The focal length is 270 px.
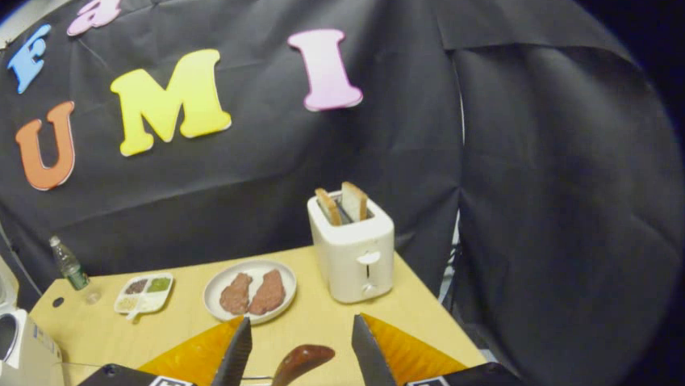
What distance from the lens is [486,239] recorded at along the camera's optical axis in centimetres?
83.0

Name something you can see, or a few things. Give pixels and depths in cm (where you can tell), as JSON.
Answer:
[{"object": "cooker", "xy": [13, 346]}, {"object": "small divided dish", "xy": [144, 293], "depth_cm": 46.3}, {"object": "bottle", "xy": [68, 265]}, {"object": "white toaster", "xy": [353, 253], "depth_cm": 41.8}]

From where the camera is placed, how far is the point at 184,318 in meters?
0.412

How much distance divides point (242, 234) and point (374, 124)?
0.570 metres

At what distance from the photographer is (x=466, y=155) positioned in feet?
2.851

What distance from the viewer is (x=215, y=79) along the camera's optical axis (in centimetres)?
62.3

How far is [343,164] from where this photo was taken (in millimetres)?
800

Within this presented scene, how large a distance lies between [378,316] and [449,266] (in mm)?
790

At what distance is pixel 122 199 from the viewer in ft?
1.952

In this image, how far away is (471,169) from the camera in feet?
2.827

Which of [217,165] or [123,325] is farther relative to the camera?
[217,165]

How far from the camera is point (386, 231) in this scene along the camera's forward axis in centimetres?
42.8

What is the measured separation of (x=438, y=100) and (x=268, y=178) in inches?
25.65

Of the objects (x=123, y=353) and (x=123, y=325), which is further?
(x=123, y=325)

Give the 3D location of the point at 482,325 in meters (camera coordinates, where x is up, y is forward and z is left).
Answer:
(-0.581, 0.829, -0.617)

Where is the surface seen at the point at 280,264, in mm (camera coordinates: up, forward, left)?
(-188, 570, 142)

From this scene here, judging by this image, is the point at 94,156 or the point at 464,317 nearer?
the point at 94,156

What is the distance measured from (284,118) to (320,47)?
0.289 meters
